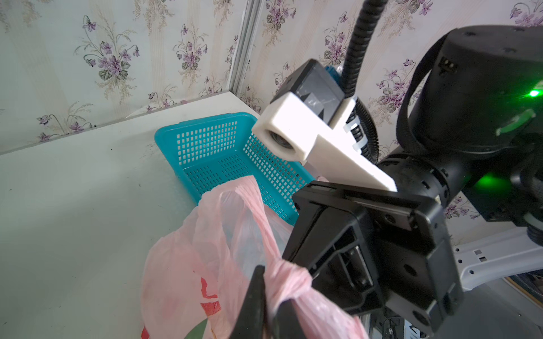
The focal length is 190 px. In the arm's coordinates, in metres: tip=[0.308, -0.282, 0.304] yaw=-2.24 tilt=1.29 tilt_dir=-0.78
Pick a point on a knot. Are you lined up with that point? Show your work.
Knot: pixel (288, 276)
Spot straight below the gripper: (268, 274)
Error right in the picture ~ 0.002 m
Error up in the picture ~ -0.006 m
Picture right, in the arm's axes = (cos(yaw), sin(yaw)) = (cos(-2.24), sin(-2.24)) = (-0.620, -0.784)
Picture up, in the arm's axes = (-sin(yaw), cos(yaw)) = (0.784, -0.620)
Move = error right * picture right + error up * picture up = 0.002 * (-0.620, -0.784) + (-0.006) * (0.784, -0.620) = (-0.006, 0.002) m
New position = tip + move = (0.308, -0.282) + (-0.006, 0.002) = (0.302, -0.280) m
Distance to move = sqrt((-0.006)**2 + 0.002**2) = 0.006 m
Lined up (within 0.02 m)? 0.006 < 0.02, so yes
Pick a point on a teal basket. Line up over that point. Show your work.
Teal basket: pixel (205, 147)
Spot straight below the gripper: (268, 274)
Error right in the picture ~ -0.082 m
Error up in the picture ~ 0.349 m
Picture right, in the arm's axes = (cos(yaw), sin(yaw)) = (cos(-2.24), sin(-2.24)) = (-0.620, -0.784)
Picture up, in the arm's axes = (-sin(yaw), cos(yaw)) = (0.784, -0.620)
Move = error right * picture right + error up * picture up = -0.082 * (-0.620, -0.784) + 0.349 * (0.784, -0.620) = (0.324, -0.152) m
New position = tip + move = (0.308, -0.282) + (0.324, -0.152) = (0.632, -0.434) m
Distance to move = sqrt(0.324**2 + (-0.152)**2) = 0.358 m
Lined up already (within 0.02 m)? 0.358 >= 0.02, so no
